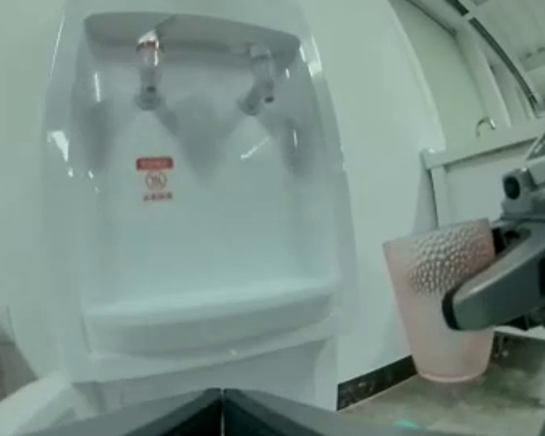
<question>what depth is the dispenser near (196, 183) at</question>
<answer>That's 22.1 centimeters.</answer>
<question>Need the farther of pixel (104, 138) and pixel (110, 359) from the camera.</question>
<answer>Pixel (104, 138), I'd say.</answer>
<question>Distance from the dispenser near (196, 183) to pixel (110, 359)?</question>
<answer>About 16.7 centimeters apart.</answer>
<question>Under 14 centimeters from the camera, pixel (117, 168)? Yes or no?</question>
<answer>no</answer>
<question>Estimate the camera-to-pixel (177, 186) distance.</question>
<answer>Estimated at 21.2 centimeters.</answer>
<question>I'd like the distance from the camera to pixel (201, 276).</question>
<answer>Estimated at 20.4 centimeters.</answer>
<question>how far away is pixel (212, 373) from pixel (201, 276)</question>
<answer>Best guess: 10.5 centimeters.</answer>
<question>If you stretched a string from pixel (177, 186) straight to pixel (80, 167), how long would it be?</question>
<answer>About 8.7 centimeters.</answer>
